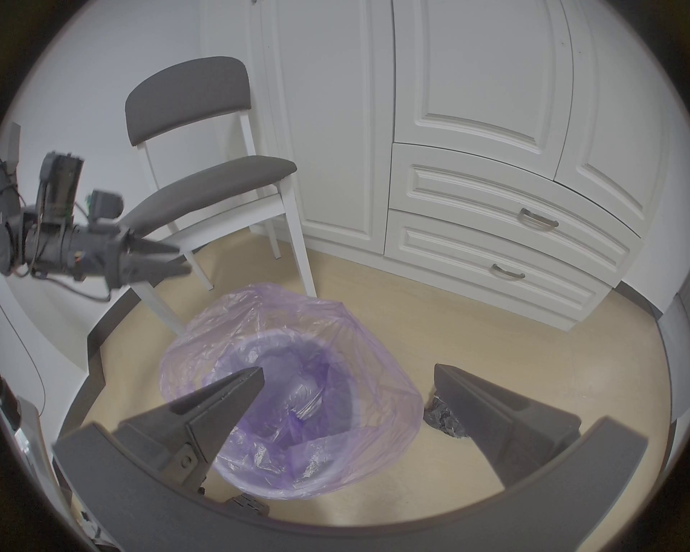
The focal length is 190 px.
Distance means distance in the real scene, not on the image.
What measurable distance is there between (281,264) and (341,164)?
0.48 metres

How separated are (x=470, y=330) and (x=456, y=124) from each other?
1.833 feet

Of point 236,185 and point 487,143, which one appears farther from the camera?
point 487,143

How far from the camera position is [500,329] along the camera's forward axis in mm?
486

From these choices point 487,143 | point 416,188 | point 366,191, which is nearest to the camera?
point 487,143

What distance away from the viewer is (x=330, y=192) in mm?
584

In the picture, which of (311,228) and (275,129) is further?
(311,228)

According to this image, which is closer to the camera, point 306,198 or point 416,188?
point 416,188

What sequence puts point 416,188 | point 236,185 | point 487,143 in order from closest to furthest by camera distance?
point 236,185 < point 487,143 < point 416,188

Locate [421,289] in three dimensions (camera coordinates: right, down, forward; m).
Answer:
(0.274, 0.046, 0.634)

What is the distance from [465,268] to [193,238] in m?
0.68

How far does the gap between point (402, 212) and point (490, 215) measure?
0.785 ft

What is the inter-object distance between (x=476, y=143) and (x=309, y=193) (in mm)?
527

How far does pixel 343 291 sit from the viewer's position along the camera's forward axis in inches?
25.72

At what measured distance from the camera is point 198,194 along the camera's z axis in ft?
0.73

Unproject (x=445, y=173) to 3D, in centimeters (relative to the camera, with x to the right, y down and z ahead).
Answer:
(24.2, -24.9, 37.8)

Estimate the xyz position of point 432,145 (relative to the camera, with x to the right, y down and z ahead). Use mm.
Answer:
(204, -304, 354)

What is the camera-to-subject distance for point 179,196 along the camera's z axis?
0.21 meters

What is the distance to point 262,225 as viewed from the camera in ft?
3.02

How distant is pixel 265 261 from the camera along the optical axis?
801 mm

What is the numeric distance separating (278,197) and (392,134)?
1.048 feet

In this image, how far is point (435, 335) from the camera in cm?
50.5

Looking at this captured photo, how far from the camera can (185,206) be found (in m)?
0.21
